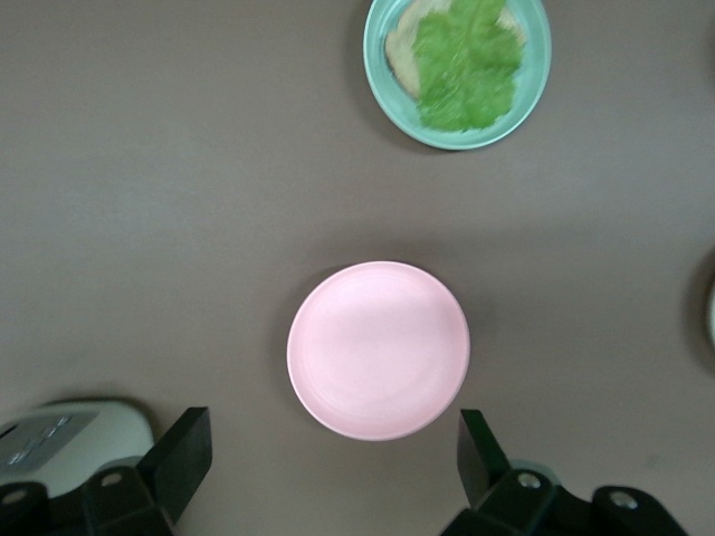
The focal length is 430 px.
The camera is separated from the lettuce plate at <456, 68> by 435 millimeters.
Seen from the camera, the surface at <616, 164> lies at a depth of 497 millimeters.
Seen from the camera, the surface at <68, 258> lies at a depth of 434 millimeters.
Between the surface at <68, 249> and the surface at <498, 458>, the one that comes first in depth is the surface at <498, 458>.
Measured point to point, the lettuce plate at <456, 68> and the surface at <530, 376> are 357 millimeters apart.
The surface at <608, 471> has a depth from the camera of 546 millimeters.
